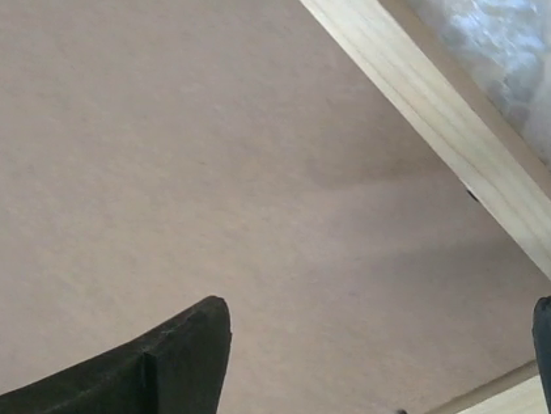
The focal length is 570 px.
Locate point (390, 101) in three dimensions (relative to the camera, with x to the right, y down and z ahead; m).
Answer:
(0.031, -0.028, 0.153)

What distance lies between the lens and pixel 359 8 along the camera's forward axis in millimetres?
147

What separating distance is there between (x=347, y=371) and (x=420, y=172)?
8.7cm

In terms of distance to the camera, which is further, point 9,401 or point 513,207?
point 513,207

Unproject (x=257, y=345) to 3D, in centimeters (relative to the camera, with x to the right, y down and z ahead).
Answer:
(-0.7, 5.4, 22.4)

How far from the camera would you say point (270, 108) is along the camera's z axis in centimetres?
17.7

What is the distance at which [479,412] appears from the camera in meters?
0.18

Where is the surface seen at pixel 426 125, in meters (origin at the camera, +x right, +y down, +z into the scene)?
(0.041, -0.022, 0.151)

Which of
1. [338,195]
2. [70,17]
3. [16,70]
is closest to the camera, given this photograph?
[338,195]

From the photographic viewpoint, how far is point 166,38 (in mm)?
185

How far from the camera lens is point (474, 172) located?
14.9 cm

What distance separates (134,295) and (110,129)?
7.1 cm

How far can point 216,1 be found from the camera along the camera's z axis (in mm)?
171

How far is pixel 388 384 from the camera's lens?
0.661ft

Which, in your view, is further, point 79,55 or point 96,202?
point 96,202

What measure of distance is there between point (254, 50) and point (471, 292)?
97 mm

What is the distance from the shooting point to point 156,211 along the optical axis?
218 millimetres

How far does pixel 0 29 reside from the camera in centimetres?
21.6

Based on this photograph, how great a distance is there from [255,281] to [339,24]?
0.320ft

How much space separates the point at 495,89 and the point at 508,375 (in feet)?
0.31

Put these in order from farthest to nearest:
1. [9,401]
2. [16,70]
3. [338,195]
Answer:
[16,70]
[338,195]
[9,401]
